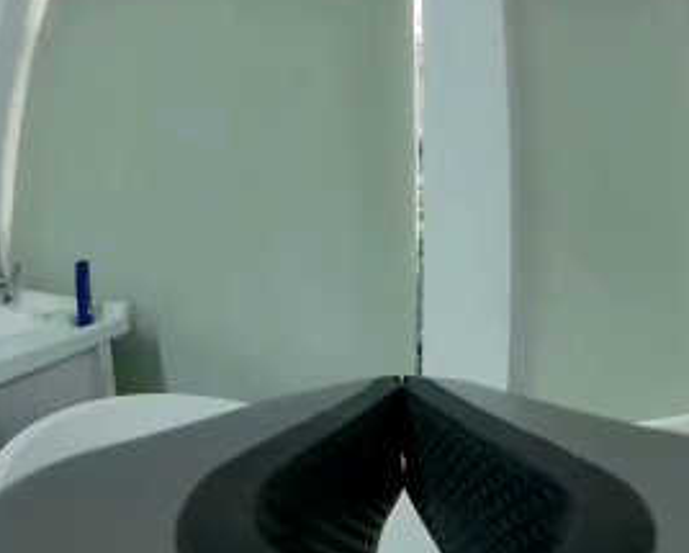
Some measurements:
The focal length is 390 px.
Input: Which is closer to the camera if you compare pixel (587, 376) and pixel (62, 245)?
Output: Pixel (587, 376)
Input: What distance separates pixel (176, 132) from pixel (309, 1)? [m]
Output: Approximately 0.576 meters
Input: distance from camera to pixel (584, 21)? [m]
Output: Approximately 0.840 meters
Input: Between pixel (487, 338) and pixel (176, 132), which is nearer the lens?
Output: Pixel (487, 338)
